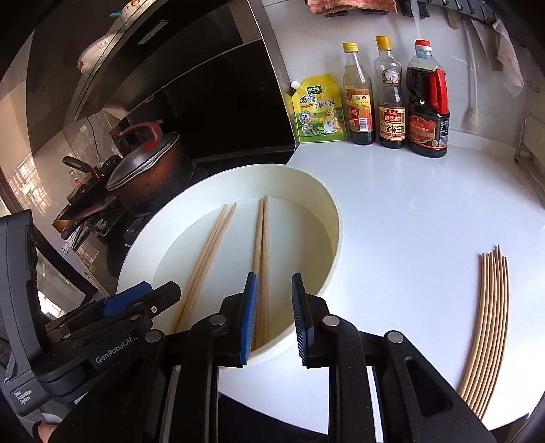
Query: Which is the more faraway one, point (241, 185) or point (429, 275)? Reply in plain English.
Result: Between point (241, 185) and point (429, 275), the one lying at greater depth is point (241, 185).
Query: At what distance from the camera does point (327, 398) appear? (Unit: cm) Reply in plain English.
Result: In this image, the depth of point (327, 398) is roughly 14.4 centimetres.
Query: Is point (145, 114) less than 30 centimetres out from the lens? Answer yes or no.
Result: no
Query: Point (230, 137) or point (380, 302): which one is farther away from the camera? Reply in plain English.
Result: From the camera's viewpoint, the farther of point (230, 137) and point (380, 302) is point (230, 137).
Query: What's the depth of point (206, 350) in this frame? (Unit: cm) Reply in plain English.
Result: Looking through the camera, point (206, 350) is about 6.1 centimetres away.
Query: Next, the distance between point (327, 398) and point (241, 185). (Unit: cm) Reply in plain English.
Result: Measured point to point, point (327, 398) and point (241, 185) are 31.5 centimetres apart.
